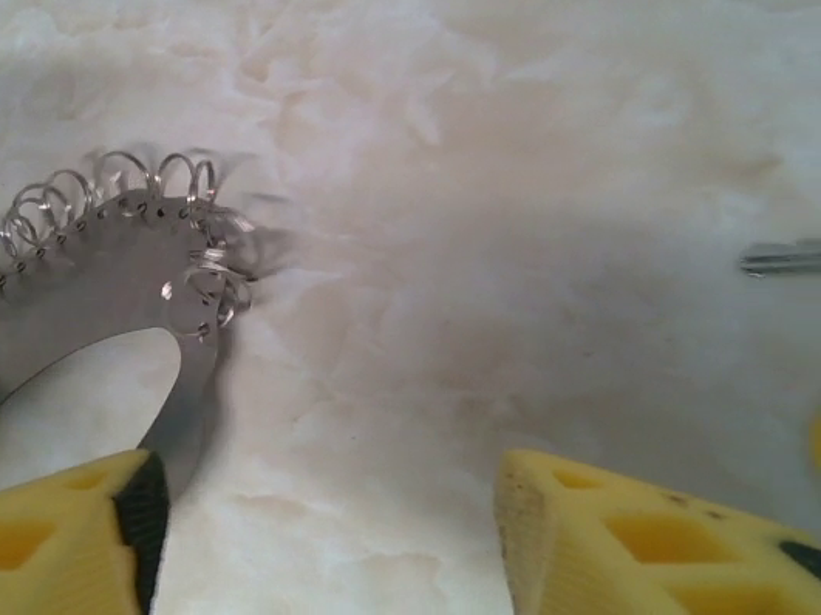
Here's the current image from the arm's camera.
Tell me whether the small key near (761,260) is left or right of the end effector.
right
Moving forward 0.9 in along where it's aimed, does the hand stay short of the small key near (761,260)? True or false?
True
